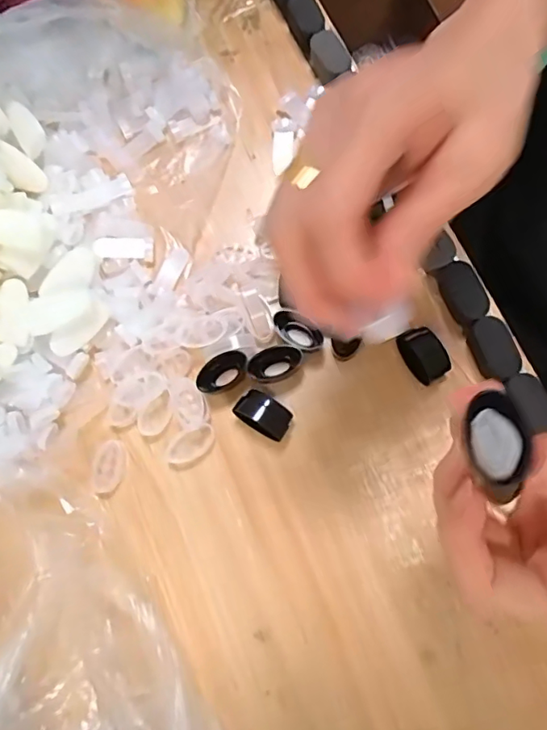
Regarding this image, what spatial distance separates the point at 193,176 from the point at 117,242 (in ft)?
0.232

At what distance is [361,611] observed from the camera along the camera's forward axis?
0.959ft

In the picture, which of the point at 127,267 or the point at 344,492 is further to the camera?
the point at 127,267

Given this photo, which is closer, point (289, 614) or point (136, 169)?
point (289, 614)

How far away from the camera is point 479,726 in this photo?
269 mm

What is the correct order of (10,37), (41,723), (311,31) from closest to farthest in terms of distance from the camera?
1. (41,723)
2. (10,37)
3. (311,31)

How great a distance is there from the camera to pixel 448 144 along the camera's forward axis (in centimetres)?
17.3

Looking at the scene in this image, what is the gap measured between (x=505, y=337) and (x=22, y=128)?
346 millimetres

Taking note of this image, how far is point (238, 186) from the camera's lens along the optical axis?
0.355 m

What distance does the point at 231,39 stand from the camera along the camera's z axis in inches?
14.99

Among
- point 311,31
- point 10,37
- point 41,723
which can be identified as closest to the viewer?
point 41,723

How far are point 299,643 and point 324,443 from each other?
0.113 metres

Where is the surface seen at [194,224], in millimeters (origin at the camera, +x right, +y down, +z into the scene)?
(-54, -96, 352)

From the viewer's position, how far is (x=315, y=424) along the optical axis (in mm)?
316

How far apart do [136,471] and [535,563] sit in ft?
0.736

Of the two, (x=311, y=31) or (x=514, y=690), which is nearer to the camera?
(x=514, y=690)

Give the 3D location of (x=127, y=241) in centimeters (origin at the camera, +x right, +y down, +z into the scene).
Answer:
(-9.8, -8.3, 34.7)

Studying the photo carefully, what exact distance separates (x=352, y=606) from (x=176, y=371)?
6.91 inches

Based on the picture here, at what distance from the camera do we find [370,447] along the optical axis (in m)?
0.311

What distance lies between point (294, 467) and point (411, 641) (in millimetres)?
115

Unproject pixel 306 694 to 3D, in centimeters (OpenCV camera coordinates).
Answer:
(1.8, 18.2, 28.3)

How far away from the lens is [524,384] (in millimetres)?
289

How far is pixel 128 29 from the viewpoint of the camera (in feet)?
1.119
